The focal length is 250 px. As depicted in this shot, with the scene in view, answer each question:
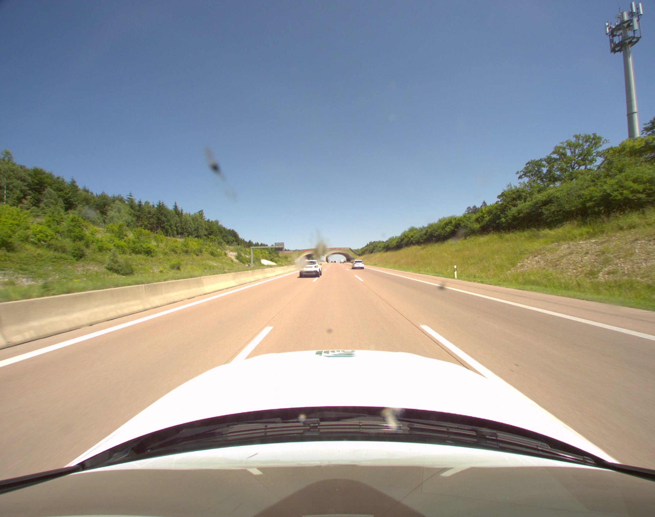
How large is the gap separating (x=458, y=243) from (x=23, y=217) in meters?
58.8

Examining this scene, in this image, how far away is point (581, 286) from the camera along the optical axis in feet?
36.8

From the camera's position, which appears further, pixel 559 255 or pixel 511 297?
pixel 559 255

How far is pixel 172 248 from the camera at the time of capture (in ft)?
177

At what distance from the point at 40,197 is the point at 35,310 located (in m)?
72.9

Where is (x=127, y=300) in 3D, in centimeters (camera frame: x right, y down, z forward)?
(-619, 129, 744)

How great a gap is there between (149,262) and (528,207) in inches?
2216

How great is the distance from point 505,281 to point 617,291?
6.20 meters

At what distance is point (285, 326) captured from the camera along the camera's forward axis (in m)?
5.75

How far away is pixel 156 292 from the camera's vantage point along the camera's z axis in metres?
8.67

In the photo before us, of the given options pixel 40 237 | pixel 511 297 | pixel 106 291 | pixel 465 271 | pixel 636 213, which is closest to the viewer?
pixel 106 291

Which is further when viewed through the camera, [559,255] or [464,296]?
[559,255]

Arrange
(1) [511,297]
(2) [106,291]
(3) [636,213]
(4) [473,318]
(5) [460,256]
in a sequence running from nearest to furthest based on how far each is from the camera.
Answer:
(4) [473,318], (2) [106,291], (1) [511,297], (3) [636,213], (5) [460,256]

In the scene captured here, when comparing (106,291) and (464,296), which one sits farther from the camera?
(464,296)

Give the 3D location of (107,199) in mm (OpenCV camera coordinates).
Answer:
(-69407, -17510, 75850)

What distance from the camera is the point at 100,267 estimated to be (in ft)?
110

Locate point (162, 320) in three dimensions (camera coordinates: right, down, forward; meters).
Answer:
(-4.46, 1.65, 6.45)

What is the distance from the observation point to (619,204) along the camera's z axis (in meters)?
16.3

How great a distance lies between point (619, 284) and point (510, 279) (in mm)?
5500

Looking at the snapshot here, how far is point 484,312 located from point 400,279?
1148 cm

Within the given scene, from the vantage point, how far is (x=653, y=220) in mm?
13694

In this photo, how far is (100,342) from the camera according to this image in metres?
4.70

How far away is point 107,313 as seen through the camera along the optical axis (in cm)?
664
